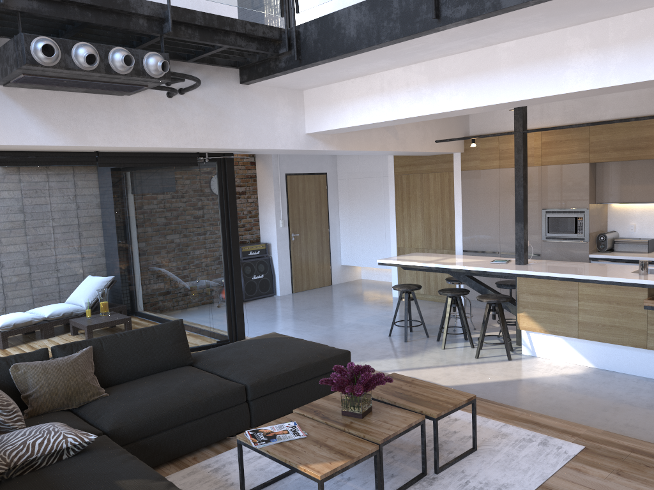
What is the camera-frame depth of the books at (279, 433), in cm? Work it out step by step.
Opposite edges: (248, 439), (300, 427)
Actual size across the line of sight ≈ 27.8 cm
Size in the image = sqrt((300 - 248)^2 + (439 - 427)^2) = 53 px
Focal length ≈ 570 px
Distance from the camera = focal length * actual size / size in the image = 570 * 27.8 / 53 = 299.0 cm
